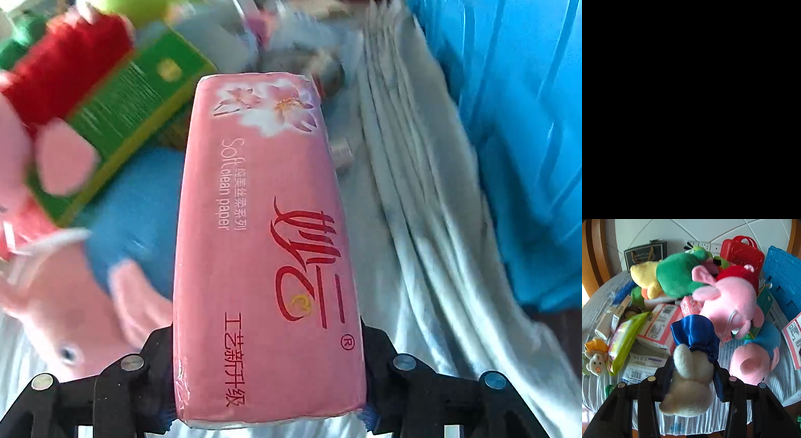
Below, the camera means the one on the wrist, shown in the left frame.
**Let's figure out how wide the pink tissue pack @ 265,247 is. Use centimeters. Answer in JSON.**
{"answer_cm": 4.8}

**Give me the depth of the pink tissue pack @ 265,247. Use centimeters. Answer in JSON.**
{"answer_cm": 8.4}

